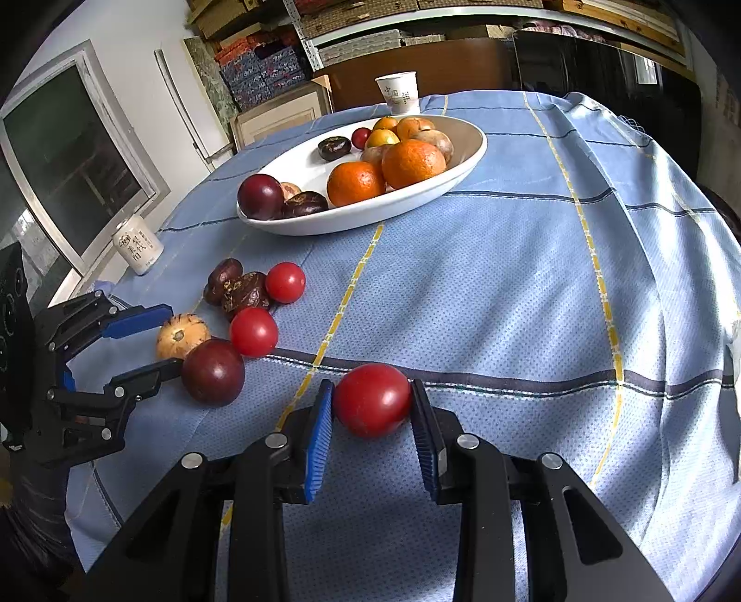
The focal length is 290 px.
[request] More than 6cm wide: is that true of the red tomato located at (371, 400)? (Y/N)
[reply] N
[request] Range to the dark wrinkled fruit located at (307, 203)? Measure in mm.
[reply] I'd estimate 209mm.
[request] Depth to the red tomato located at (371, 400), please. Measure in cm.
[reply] 10.6cm.
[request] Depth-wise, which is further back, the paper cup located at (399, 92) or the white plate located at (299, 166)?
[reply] Looks like the paper cup.
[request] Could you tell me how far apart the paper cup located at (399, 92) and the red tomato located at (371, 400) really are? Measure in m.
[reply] Looks like 0.496m.
